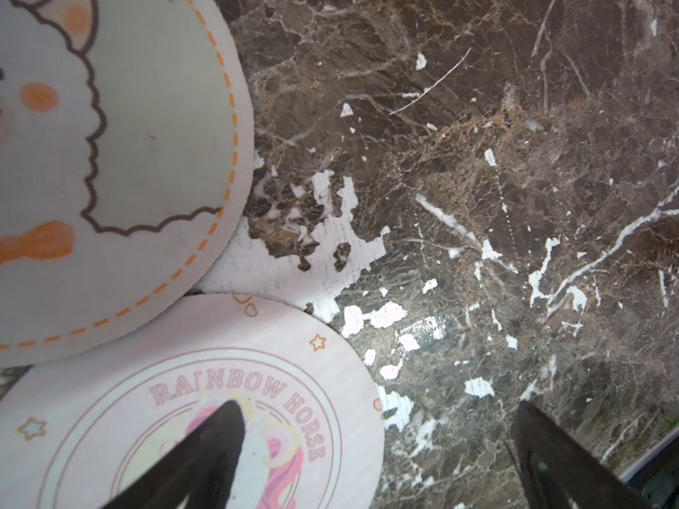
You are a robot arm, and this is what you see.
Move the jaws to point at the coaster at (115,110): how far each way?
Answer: Shift it 10.6cm left and 8.4cm up.
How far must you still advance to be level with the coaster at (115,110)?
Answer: Around 6.4cm to go.
